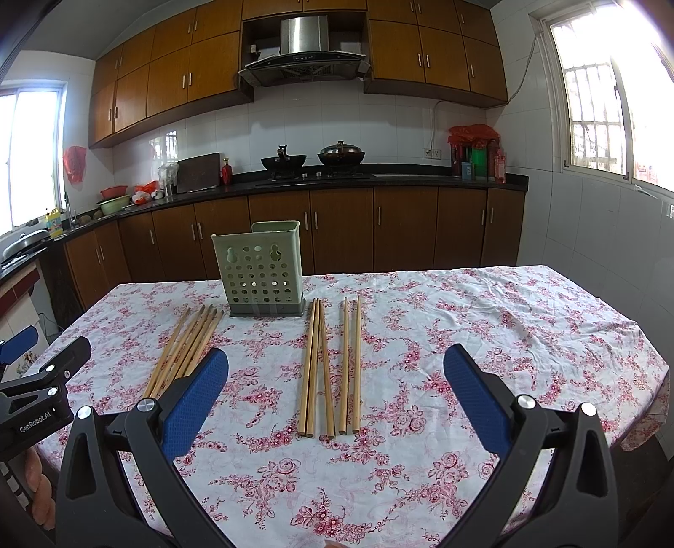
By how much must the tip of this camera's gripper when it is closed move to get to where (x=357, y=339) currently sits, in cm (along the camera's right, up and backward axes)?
(2.7, -5.3, -21.5)

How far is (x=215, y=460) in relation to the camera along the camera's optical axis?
0.173 metres

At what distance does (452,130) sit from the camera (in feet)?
5.745

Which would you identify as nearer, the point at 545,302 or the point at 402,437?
the point at 402,437

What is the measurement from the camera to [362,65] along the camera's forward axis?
1338 mm

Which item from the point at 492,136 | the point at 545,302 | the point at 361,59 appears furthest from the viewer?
the point at 492,136

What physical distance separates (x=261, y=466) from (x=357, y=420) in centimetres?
10.2

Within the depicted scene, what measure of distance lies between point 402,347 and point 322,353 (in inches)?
4.18

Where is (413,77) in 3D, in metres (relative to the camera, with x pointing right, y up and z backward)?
(0.518, 1.326, -1.337)

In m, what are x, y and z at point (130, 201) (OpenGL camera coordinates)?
(-1.916, 0.674, -1.790)

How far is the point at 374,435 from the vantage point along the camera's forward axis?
0.683ft

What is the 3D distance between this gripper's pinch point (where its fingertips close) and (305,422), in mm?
145

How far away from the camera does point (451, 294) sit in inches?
18.07

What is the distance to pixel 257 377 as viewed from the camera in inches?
11.12

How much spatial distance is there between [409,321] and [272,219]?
4.193 feet

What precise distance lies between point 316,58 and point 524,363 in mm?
1800

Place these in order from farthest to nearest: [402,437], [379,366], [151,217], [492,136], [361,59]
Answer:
[492,136], [151,217], [361,59], [379,366], [402,437]

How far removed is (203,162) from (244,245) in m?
1.920

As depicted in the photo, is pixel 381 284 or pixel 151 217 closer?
pixel 381 284

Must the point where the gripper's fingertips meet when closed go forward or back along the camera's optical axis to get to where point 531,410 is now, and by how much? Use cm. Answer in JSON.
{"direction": "back", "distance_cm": 7.4}

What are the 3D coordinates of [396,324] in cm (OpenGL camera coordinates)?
(9.1, -7.7, -38.1)

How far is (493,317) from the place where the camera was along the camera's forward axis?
371 millimetres

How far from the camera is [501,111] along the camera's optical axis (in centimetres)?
149.2

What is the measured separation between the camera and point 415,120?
5.810 ft

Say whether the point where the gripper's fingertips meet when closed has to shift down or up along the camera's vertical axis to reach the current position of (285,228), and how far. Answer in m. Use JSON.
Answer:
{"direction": "up", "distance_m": 0.108}

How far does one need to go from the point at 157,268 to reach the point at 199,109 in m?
1.279

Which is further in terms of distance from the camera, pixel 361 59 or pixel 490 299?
pixel 361 59
